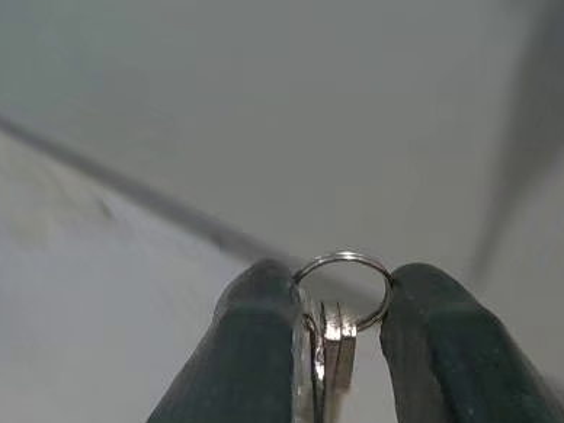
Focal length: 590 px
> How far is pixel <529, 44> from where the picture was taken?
It's about 0.124 meters away.
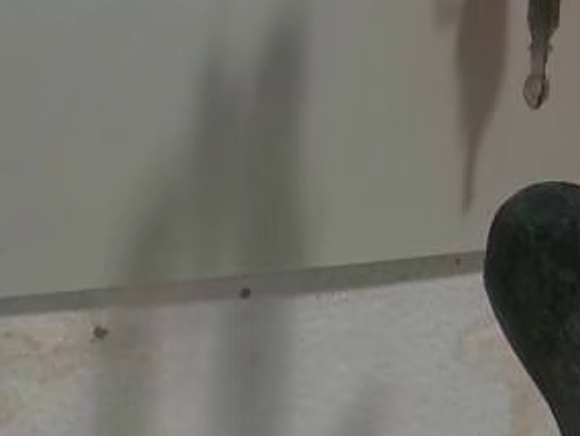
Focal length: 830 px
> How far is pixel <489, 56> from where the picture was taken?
It's about 0.284 meters away.
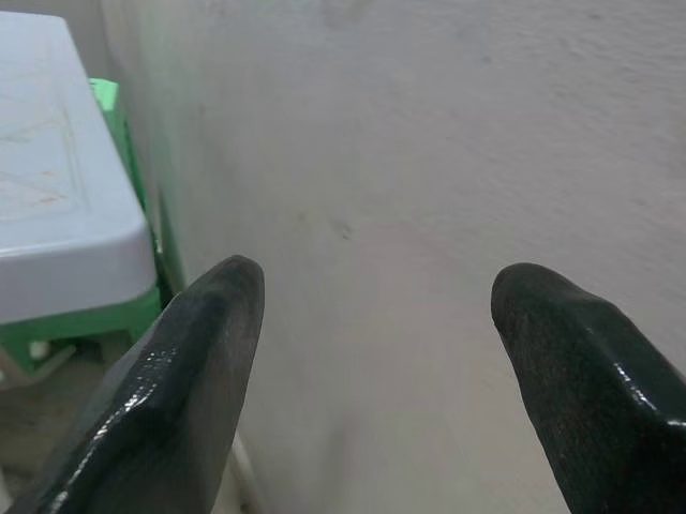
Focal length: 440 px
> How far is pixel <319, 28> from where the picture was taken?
It's about 0.291 meters away.
